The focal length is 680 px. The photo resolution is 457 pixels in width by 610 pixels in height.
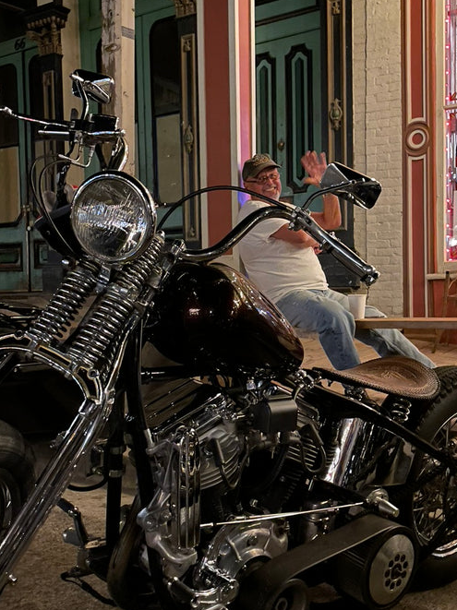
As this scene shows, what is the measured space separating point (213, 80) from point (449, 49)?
3.47 metres

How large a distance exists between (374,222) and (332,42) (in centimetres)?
199

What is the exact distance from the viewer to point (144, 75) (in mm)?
8385

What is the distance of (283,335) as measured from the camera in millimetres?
1491

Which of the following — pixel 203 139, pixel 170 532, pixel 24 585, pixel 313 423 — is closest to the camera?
pixel 170 532

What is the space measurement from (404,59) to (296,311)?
185 inches

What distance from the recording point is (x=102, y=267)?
132 cm

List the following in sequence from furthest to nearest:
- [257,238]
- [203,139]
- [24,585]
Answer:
[203,139]
[257,238]
[24,585]

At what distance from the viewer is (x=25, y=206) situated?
941 cm

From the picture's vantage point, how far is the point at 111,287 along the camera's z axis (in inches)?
51.8

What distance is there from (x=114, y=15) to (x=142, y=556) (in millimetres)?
2765

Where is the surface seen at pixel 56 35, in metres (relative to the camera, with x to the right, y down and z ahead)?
(-2.21, -3.47, 8.69)

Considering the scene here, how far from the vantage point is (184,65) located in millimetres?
7874

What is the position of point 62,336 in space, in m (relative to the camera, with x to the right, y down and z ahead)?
(-0.33, 0.06, 1.35)

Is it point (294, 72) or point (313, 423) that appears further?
point (294, 72)

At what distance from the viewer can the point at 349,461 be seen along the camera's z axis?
1.73m

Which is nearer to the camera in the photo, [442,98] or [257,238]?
[257,238]

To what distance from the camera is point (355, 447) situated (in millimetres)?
1732

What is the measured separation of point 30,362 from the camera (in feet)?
4.82

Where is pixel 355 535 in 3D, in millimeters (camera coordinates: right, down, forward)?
(296, 536, 1570)

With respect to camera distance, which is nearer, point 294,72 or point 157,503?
point 157,503

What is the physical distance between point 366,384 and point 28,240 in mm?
8433

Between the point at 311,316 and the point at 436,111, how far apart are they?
443 cm
